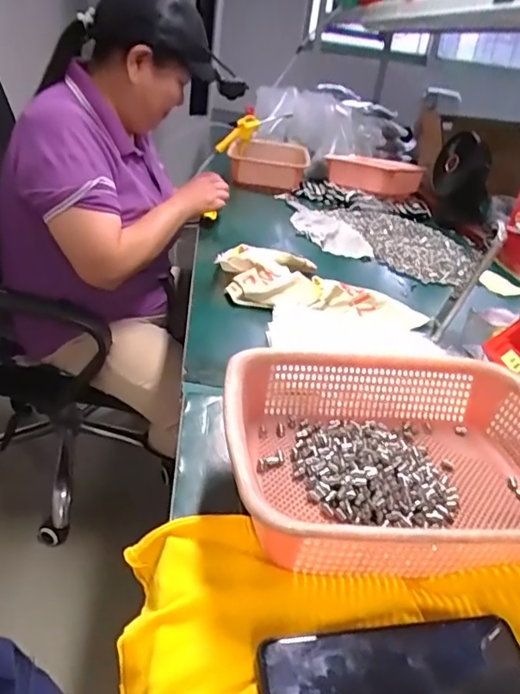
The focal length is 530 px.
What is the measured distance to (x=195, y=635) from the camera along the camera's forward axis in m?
0.326

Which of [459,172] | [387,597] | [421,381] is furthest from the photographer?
[459,172]

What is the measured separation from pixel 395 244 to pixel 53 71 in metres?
0.750

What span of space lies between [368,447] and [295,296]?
1.062 feet

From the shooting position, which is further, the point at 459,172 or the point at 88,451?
the point at 88,451

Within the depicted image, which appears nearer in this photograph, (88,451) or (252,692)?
(252,692)

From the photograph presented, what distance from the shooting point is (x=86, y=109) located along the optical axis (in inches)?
33.55

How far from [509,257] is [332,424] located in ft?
1.026

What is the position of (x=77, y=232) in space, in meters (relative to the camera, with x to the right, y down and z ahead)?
(-0.305, -0.192, 0.891)

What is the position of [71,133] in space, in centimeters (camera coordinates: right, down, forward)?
(-29.7, -33.7, 84.2)

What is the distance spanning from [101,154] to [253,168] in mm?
513

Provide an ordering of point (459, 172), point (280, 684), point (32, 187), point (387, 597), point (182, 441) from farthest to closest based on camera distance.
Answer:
point (459, 172) → point (32, 187) → point (182, 441) → point (387, 597) → point (280, 684)

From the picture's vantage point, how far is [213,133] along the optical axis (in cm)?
216.8

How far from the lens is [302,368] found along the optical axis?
50.4 centimetres

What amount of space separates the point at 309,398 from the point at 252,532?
0.532ft

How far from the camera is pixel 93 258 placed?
3.086ft

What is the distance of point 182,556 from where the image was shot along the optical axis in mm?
374

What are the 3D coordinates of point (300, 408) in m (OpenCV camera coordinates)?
(0.039, 0.060, 0.520)

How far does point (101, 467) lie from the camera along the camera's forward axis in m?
1.374

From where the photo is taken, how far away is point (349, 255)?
101.7 cm

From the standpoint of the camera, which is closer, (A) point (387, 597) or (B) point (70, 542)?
(A) point (387, 597)

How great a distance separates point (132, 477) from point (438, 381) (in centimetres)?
99.6

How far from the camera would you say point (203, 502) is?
0.441 m
